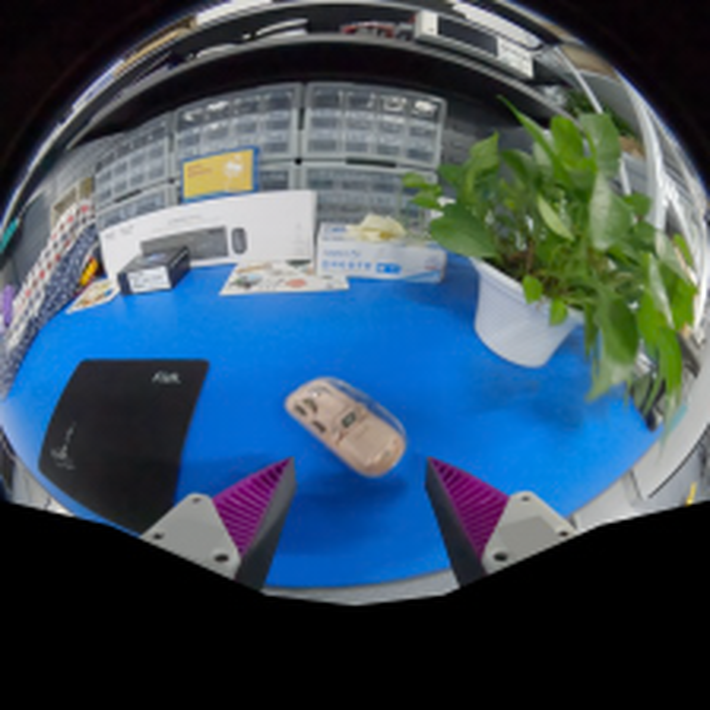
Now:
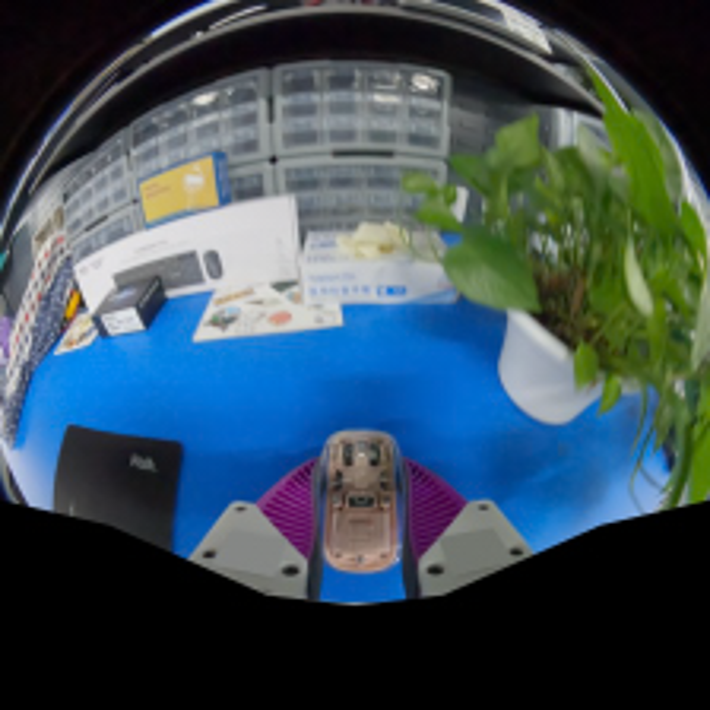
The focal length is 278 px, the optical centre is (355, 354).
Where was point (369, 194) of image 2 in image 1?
[373, 197]
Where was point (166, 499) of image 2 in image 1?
[189, 402]
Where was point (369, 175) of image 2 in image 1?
[374, 181]
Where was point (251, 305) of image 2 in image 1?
[271, 274]
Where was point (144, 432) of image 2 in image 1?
[170, 356]
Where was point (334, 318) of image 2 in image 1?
[341, 285]
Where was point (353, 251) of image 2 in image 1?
[359, 235]
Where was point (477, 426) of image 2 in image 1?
[457, 358]
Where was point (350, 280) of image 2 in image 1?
[355, 257]
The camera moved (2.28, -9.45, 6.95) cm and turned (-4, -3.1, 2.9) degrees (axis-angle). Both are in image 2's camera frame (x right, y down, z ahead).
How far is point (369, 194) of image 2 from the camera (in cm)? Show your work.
In image 1: (373, 197)
Lens distortion: too large to triangulate
Estimated depth ≈ 41.6 cm
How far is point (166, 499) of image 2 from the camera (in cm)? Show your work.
In image 1: (189, 402)
Lens distortion: too large to triangulate
Estimated depth ≈ 18.1 cm
